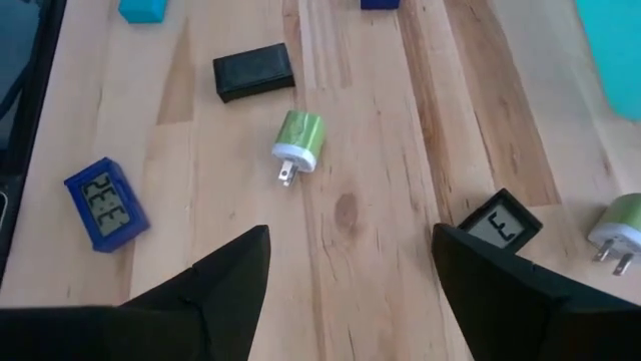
Question: After rotating the image 180 degrees, does the blue clock appear to the left of the black block @ (252, 73)?
[1] no
[2] yes
Answer: [1]

Question: If this photo were cut into a left photo and a right photo, which one, left or right, would the blue clock mostly fit into?
[1] left
[2] right
Answer: [1]

